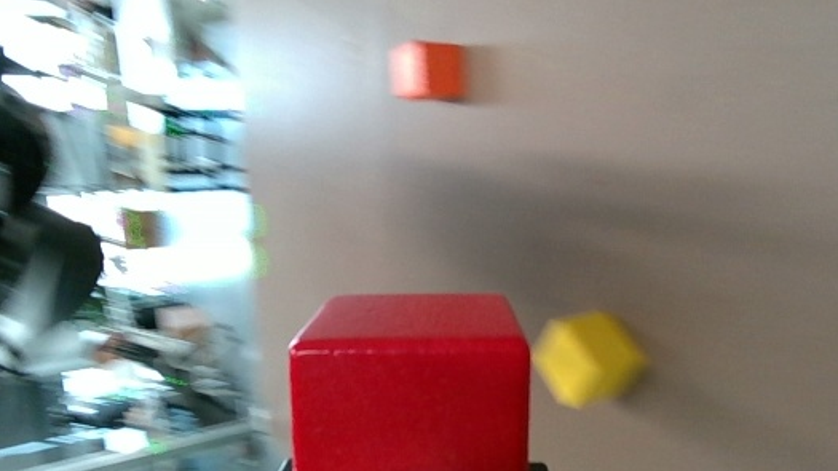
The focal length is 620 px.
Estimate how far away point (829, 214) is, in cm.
33.1
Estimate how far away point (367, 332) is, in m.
0.134
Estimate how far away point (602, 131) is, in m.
0.465
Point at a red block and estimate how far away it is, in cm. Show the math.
Location: (411, 383)
Opposite edges: (292, 428), (526, 424)
Span in the image = sqrt((526 - 292)**2 + (428 - 424)**2) = 234 px
Actual span ~ 4.9 cm
Distance = focal length * actual span / span in the image = 620 * 4.9 / 234 = 13.0 cm
